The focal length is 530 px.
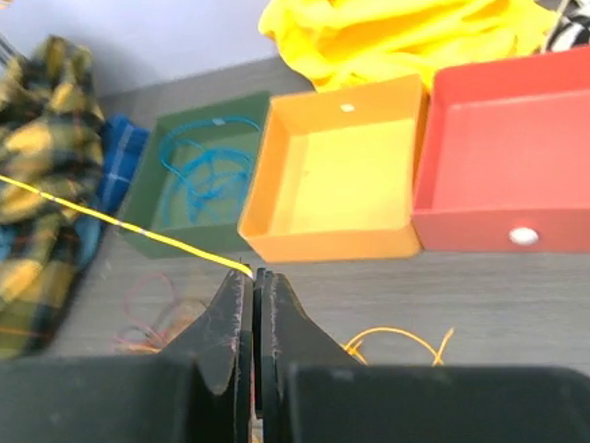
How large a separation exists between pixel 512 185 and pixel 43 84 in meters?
0.676

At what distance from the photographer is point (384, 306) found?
20.02 inches

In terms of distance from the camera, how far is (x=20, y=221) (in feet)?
2.216

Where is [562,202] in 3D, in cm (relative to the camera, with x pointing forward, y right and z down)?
(49.6, 24.7, -1.7)

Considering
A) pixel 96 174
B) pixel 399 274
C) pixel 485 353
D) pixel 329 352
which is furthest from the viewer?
pixel 96 174

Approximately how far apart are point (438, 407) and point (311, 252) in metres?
0.516

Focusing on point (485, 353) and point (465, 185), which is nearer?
point (485, 353)

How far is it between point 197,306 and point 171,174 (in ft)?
0.742

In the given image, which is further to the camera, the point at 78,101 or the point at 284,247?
the point at 78,101

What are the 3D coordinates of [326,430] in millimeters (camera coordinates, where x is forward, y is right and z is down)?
(32, 2, 13)

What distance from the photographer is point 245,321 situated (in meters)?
0.104

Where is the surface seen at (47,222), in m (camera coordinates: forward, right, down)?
(0.666, -0.320, 0.002)

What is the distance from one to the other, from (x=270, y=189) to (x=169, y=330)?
0.657ft

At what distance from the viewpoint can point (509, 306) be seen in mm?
463

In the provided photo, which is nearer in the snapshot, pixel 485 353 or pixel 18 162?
pixel 485 353

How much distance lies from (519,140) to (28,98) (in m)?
0.643

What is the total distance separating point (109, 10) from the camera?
2.618 ft

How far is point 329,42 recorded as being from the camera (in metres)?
0.639

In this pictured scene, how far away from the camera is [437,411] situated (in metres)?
0.033

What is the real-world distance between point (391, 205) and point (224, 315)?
481mm

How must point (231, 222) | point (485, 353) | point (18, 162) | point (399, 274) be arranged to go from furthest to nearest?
1. point (18, 162)
2. point (231, 222)
3. point (399, 274)
4. point (485, 353)

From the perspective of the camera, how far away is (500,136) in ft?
1.851

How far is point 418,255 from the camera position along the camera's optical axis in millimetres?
525
